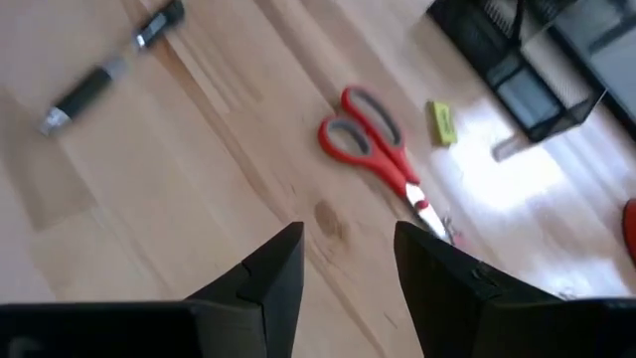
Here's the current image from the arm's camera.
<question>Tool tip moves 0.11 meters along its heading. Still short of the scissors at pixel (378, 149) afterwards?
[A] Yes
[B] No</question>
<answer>[A]</answer>
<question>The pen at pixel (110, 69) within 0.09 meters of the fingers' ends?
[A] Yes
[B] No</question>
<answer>[B]</answer>
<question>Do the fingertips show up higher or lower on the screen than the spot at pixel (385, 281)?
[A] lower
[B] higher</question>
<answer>[B]</answer>
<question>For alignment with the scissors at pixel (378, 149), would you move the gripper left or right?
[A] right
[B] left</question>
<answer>[A]</answer>
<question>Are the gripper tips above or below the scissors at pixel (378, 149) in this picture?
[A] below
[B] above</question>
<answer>[A]</answer>
